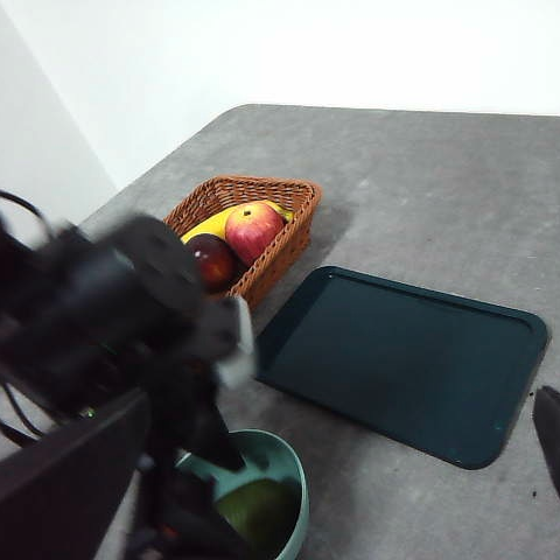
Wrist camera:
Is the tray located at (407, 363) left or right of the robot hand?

right

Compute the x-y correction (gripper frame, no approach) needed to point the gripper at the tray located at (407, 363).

right: 62 mm; down: 177 mm

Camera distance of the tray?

around 486 mm

